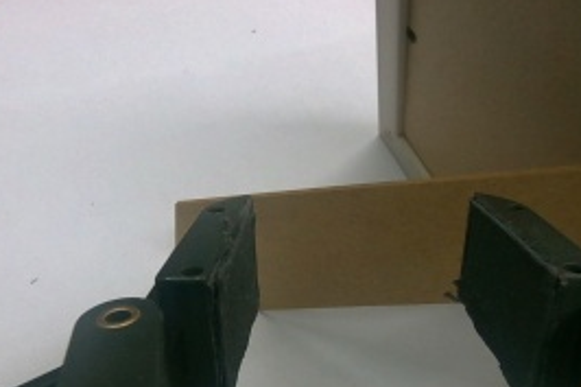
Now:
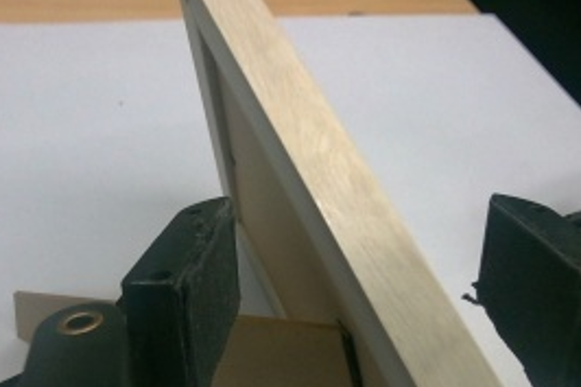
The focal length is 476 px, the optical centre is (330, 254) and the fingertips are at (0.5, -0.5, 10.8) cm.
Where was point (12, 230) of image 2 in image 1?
[161, 156]
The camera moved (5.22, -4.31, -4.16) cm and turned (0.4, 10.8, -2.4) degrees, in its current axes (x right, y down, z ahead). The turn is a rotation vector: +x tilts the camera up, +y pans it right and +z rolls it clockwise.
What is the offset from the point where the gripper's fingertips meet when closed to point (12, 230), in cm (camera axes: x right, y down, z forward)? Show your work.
In image 1: (161, 156)
Lens distortion: small
Corrected for the turn = (161, 156) rotated by (-0.4, -10.8, 2.4) degrees = (57, 141)
Disparity in y = 141 - 230 = -89 px
Pixels from centre = 141 - 254 = -113 px
Depth = (focal length * move down - pixels from centre * move ahead) / disparity = (476 * (-4.31) - (-113) * (-4.16)) / (-89) = (-2051.56 - 470.08) / (-89) = -2521.64 / (-89) = 28.3 cm
Right of the camera ≈ -19.1 cm
Down from the camera ≈ -1.4 cm
Offset = (right, down, depth) - fingertips = (-19.1, -1.4, 28.3) - (0.5, -0.5, 10.8) = (-19.6, -0.9, 17.5) cm
Is that point where the fingertips would close? no
